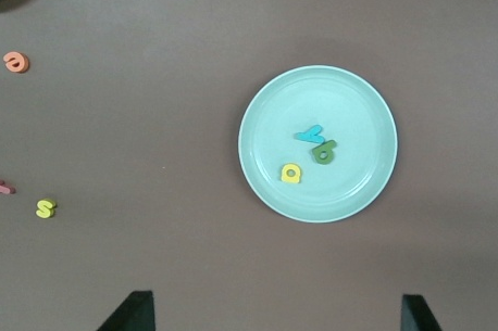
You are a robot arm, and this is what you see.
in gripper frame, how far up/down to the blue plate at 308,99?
Move the gripper 3.2 inches up.
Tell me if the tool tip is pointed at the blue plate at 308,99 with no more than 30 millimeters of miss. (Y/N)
N
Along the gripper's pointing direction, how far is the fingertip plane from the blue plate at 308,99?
Still 15.0 inches.
